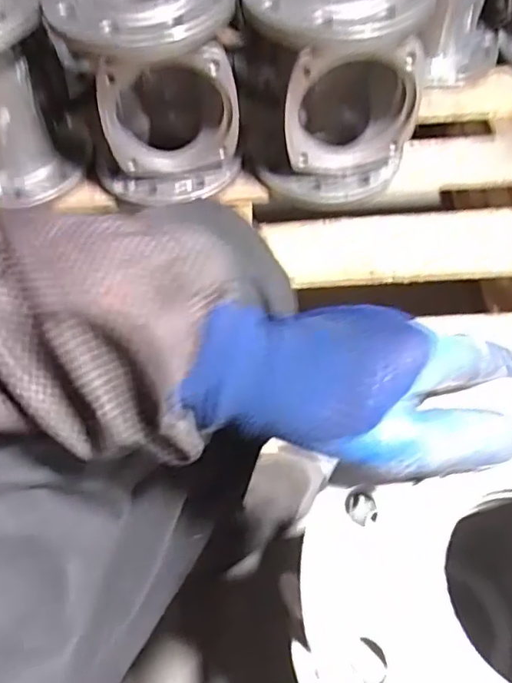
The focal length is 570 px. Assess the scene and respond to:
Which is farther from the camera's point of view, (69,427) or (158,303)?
(69,427)

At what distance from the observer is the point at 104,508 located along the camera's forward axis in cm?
31.3

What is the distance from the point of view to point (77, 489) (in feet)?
0.971

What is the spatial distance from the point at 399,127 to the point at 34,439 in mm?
561

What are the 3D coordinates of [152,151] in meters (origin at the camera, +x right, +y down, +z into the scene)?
(-0.125, -0.228, 0.687)

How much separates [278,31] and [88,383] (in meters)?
0.446

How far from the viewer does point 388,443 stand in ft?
0.756

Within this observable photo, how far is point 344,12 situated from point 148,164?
0.915 feet

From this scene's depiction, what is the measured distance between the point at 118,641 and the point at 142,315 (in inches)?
9.22

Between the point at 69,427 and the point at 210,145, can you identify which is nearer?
the point at 69,427

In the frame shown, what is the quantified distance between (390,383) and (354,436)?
0.026 metres

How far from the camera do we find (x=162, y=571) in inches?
13.86

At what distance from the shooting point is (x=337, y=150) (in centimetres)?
69.8

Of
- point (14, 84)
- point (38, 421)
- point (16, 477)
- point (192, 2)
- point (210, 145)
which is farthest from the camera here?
point (210, 145)

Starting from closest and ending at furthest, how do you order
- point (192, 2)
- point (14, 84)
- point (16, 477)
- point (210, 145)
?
point (16, 477) < point (192, 2) < point (14, 84) < point (210, 145)

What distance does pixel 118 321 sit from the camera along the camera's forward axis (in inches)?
8.55

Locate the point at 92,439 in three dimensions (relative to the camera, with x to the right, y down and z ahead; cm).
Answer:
(-7.3, 4.3, 25.4)

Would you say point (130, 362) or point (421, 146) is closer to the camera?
point (130, 362)

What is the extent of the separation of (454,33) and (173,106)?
403 mm

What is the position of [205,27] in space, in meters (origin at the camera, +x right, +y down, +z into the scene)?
(-0.049, -0.305, 0.555)

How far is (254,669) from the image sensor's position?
59.0cm

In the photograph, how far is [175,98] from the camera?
74.5cm

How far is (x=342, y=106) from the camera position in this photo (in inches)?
29.61
